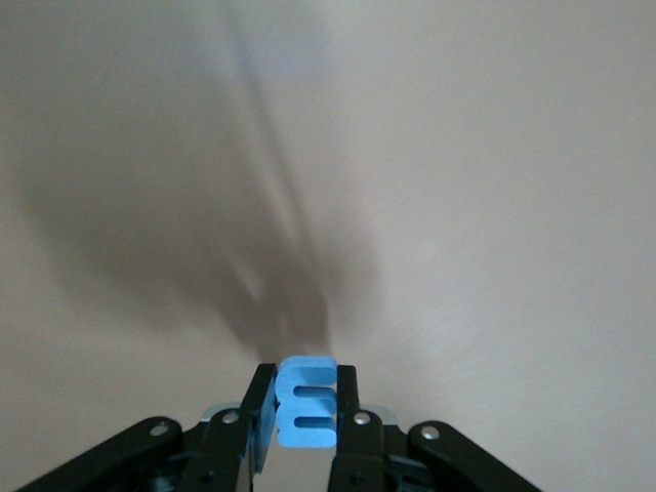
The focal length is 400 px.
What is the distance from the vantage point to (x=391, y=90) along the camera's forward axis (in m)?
0.158

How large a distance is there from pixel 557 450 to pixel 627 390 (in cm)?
4.5

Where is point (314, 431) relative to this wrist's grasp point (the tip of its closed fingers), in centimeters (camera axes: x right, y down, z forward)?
(0.4, 0.5, -1.6)

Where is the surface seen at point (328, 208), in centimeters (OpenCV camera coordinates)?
(-0.1, -1.8, 16.7)

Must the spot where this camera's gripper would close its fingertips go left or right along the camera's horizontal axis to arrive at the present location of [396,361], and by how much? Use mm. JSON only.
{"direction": "right", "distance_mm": 40}

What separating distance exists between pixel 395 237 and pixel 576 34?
0.106m

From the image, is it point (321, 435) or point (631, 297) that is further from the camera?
point (631, 297)

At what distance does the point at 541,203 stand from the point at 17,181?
0.717 ft

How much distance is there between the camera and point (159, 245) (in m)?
0.169

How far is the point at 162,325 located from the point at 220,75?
0.109m

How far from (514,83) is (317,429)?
0.511 ft

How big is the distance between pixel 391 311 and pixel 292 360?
0.173 ft

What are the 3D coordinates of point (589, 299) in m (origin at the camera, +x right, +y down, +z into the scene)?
(0.118, 0.023, 0.180)

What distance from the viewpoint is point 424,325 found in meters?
0.181

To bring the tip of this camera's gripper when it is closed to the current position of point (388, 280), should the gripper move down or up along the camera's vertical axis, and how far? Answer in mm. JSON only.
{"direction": "up", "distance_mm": 49}

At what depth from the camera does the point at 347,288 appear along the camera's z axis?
17.6 cm

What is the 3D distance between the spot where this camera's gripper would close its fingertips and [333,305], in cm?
4.1

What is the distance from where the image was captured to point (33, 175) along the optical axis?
6.32 inches

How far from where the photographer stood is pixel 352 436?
109 mm

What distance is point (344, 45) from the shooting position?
153 millimetres

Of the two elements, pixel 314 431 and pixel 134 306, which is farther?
pixel 134 306

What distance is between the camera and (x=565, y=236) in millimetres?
173

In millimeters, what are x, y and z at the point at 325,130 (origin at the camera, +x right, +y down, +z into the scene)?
(-2, -48, 160)

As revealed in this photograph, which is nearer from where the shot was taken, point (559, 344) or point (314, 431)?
point (314, 431)

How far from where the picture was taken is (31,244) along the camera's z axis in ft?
0.548
